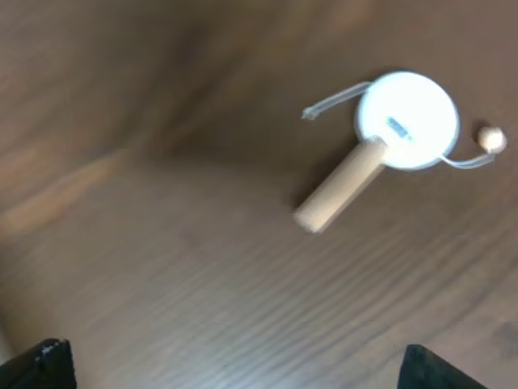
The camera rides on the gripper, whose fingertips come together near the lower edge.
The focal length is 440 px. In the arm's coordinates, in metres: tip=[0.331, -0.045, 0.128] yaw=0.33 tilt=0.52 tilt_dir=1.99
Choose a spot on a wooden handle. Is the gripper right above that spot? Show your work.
Wooden handle: at (362, 165)
Going straight down, the gripper lands at: (245, 304)
Error right in the image ≈ 0.060 m
Error up in the image ≈ 0.074 m
Image right, in the arm's axes = (cos(yaw), sin(yaw)) = (cos(0.33), sin(0.33)) = (0.946, 0.324)
Image up, in the arm's axes = (-sin(yaw), cos(yaw)) = (-0.324, 0.946)
Move = error right * image right + error up * image up = 0.060 * (0.946, 0.324) + 0.074 * (-0.324, 0.946) = (0.033, 0.089) m
New position = tip + move = (0.331, -0.045) + (0.033, 0.089) = (0.364, 0.044) m
Distance to move = sqrt(0.033^2 + 0.089^2) = 0.095 m
Lined up (within 0.02 m)? 0.095 >= 0.02, so no
